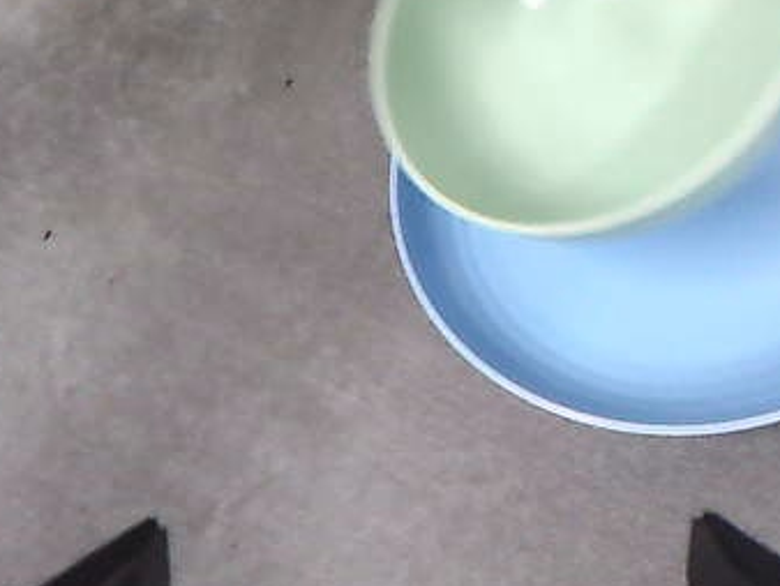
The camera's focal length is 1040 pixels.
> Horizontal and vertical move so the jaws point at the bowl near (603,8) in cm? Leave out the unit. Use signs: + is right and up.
(5.9, 3.7)
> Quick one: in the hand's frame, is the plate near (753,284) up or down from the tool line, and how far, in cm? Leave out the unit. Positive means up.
-4.7
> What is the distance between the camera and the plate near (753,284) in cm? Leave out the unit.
34.4
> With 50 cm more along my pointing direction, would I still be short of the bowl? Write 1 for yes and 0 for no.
0
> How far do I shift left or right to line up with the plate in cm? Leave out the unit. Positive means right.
10.7
